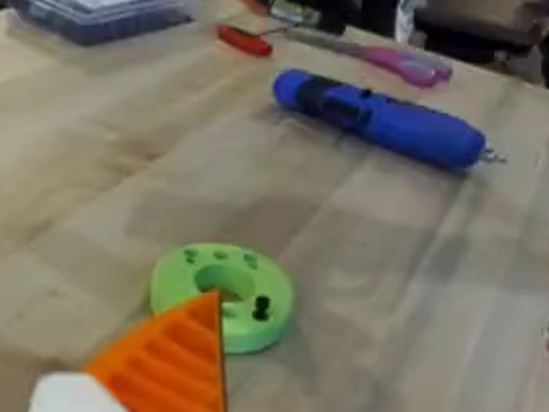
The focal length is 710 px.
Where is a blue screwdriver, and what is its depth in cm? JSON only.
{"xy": [391, 122], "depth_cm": 65.0}
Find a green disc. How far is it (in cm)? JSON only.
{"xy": [204, 266], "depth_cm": 44.5}
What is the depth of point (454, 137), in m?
0.63
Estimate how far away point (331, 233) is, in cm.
54.0
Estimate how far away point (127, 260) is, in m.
0.47
